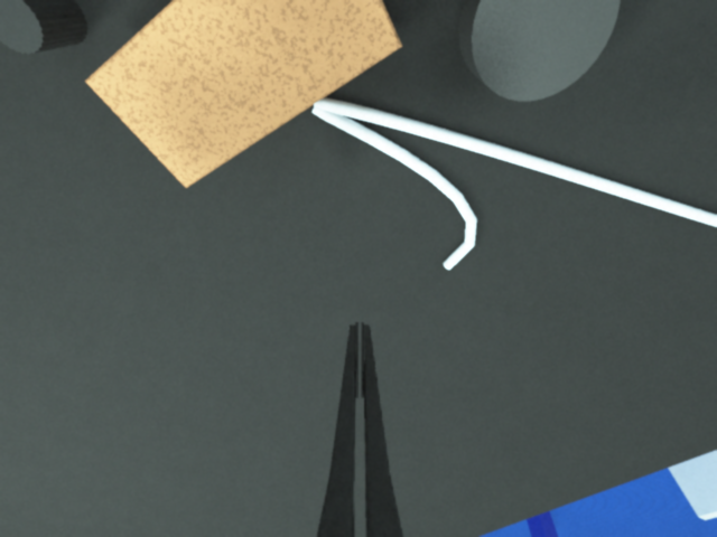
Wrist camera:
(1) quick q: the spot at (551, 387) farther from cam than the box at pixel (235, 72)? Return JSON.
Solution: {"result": true}
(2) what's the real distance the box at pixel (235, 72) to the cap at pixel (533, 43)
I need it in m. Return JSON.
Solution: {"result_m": 0.115}
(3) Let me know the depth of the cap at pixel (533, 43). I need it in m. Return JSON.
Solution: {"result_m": 0.143}
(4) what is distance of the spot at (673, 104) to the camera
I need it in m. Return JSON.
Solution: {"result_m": 0.180}
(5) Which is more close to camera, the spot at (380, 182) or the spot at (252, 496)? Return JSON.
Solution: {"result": "spot at (380, 182)"}
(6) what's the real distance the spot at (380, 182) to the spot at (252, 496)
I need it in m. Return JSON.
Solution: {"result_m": 0.484}
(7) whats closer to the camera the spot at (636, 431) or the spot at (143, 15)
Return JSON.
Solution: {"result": "spot at (143, 15)"}
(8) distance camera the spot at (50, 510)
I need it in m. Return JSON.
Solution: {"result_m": 0.548}
